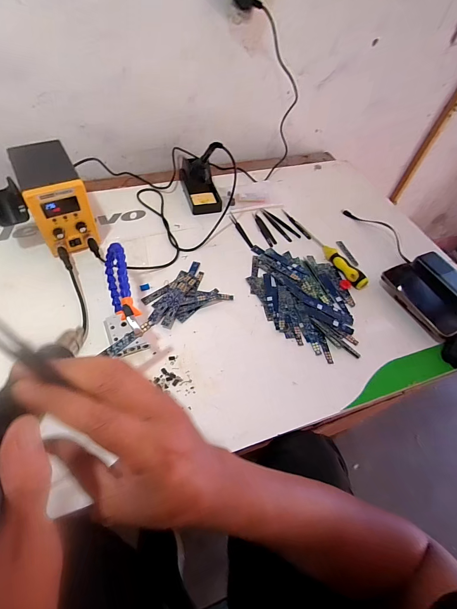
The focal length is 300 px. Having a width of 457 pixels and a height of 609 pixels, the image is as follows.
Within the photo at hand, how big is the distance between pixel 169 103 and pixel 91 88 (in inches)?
6.51

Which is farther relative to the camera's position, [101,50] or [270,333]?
[101,50]

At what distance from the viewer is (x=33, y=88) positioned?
23.29 inches

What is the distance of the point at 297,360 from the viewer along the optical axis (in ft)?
1.655

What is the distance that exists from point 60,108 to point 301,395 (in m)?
0.735

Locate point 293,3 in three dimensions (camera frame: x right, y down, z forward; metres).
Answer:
(0.135, -0.635, 0.673)

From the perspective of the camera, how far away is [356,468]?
3.405 ft

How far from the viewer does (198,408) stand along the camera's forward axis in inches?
17.26

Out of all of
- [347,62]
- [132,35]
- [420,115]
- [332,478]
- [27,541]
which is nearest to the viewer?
[27,541]

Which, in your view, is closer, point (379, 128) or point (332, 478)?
point (332, 478)

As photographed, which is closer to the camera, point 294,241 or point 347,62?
point 294,241

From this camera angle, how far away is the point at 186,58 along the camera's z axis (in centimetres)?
64.2

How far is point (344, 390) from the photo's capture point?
0.483 metres

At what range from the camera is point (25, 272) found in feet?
1.762

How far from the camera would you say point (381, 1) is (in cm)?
70.3

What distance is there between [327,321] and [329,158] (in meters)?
0.599

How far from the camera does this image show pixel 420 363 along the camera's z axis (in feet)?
1.847

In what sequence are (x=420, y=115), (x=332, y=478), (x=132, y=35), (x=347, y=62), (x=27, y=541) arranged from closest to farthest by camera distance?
(x=27, y=541)
(x=332, y=478)
(x=132, y=35)
(x=347, y=62)
(x=420, y=115)

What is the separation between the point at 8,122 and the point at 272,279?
0.626 m

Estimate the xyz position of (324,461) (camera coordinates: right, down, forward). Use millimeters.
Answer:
(131, 218, 420)

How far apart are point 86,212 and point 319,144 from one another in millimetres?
733

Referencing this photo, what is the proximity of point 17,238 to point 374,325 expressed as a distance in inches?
29.30

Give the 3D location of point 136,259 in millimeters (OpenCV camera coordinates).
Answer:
(-181, -86, 587)
